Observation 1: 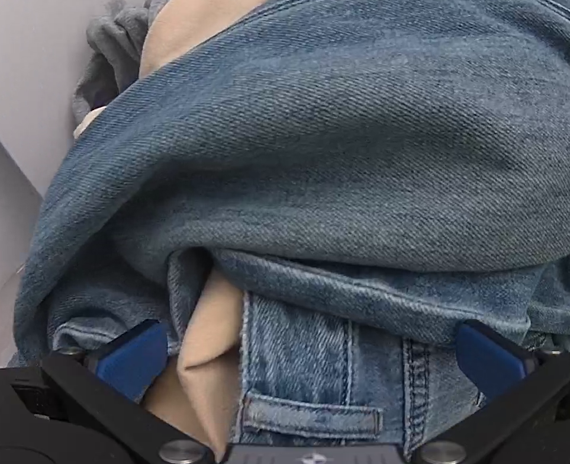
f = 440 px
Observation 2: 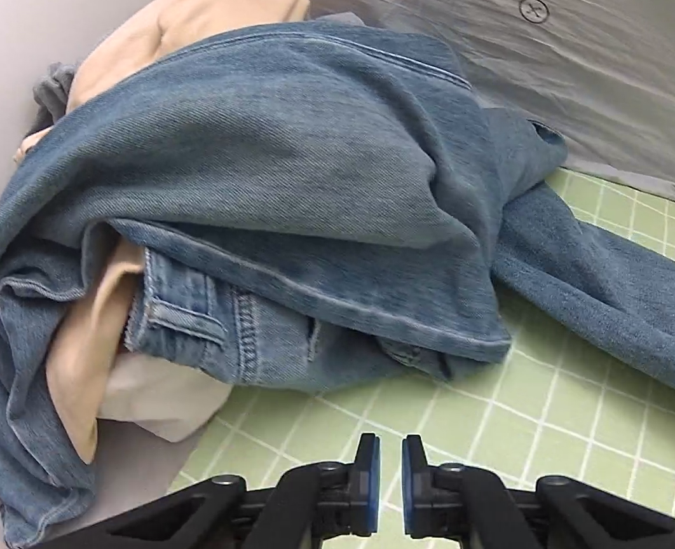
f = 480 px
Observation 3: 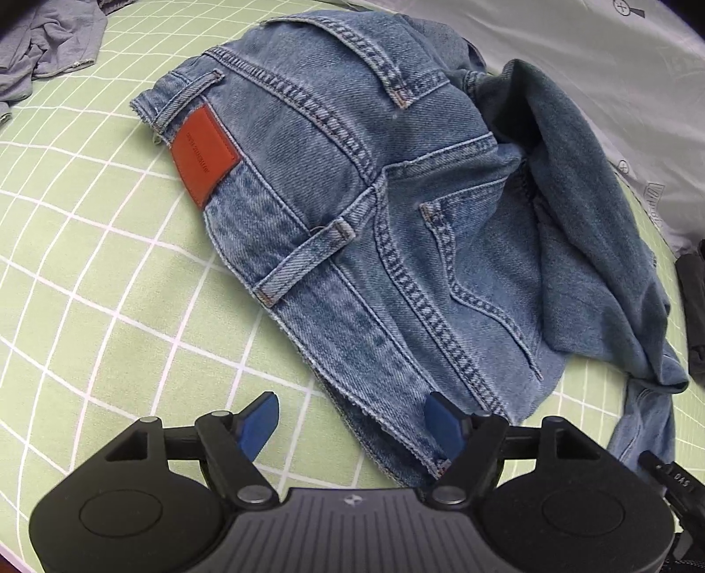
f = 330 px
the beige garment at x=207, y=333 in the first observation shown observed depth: 17.6 cm.
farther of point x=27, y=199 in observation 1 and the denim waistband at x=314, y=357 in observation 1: Point x=27, y=199 in observation 1.
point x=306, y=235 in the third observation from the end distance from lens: 16.0 cm.
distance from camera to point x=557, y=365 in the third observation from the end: 7.9 cm.
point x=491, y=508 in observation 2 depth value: 7.5 cm.
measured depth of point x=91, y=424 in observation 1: 7.1 cm.
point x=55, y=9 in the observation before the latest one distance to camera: 42.8 cm.
